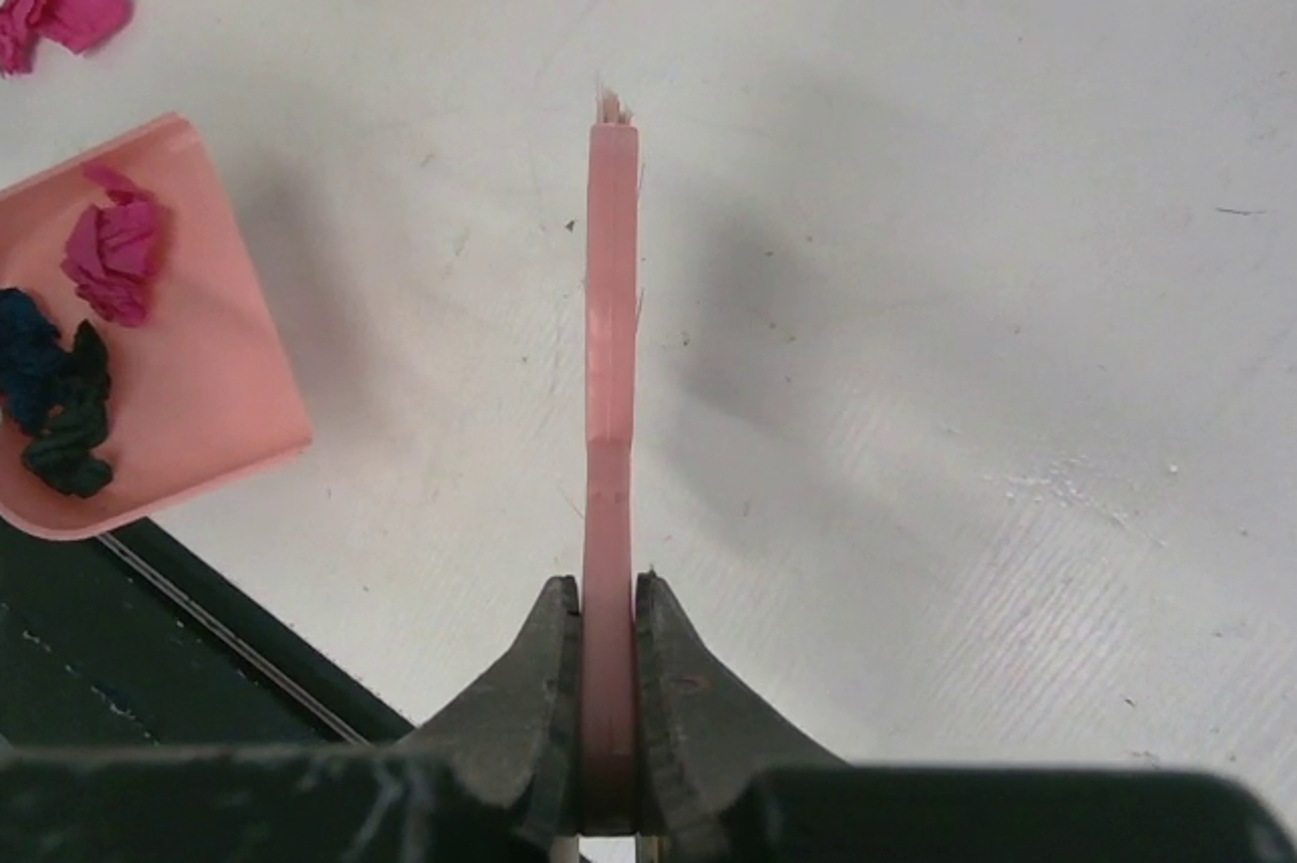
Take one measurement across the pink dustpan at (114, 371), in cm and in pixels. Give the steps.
Actual span ~ 14.3 cm
Endpoints: (36, 176), (167, 504)
Span in the image = sqrt((167 - 36)**2 + (504 - 176)**2) = 353 px
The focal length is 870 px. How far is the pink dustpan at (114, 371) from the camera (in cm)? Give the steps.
Distance = focal length * actual span / span in the image = 870 * 14.3 / 353 = 35.2 cm
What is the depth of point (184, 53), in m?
0.435
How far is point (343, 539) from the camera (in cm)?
41.1
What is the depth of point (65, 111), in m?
0.461
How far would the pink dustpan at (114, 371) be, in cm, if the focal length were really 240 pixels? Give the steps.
Distance = focal length * actual span / span in the image = 240 * 14.3 / 353 = 9.7 cm
